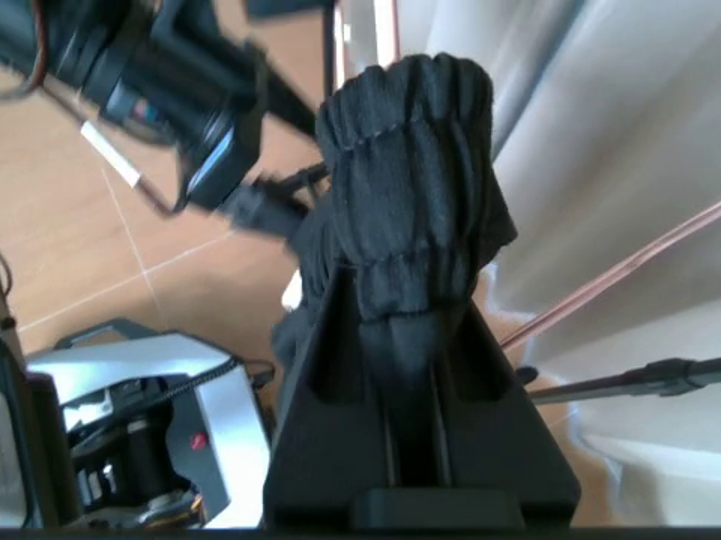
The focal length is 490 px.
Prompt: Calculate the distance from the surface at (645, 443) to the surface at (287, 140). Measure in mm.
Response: 1164

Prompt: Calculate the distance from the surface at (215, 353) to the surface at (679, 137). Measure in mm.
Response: 843

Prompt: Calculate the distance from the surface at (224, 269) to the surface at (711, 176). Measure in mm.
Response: 1064

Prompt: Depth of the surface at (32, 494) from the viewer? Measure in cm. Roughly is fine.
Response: 36

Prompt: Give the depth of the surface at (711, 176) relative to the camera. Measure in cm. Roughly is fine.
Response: 58

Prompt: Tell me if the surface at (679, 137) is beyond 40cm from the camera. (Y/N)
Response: Y

